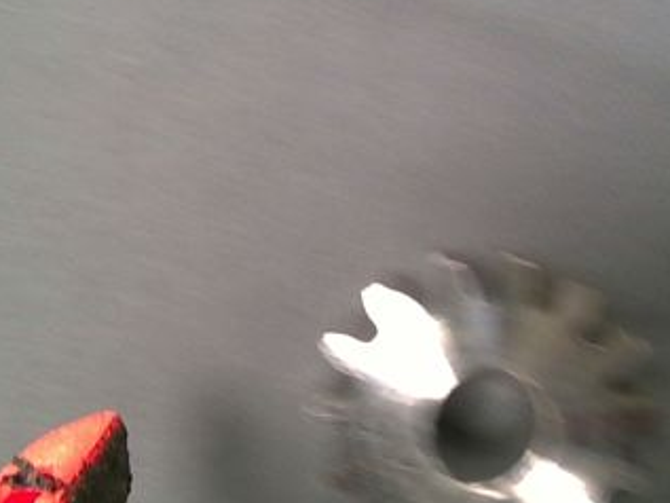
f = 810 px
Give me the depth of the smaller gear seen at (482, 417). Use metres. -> Depth: 0.121 metres.
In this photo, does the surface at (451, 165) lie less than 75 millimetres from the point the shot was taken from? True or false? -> False
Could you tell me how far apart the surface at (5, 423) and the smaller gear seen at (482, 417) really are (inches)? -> It comes to 2.9 inches.
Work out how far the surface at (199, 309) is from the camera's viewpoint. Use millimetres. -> Depth: 129 millimetres.
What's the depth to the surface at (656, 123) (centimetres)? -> Looks like 12.5 centimetres.
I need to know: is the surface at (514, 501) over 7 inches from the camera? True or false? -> False
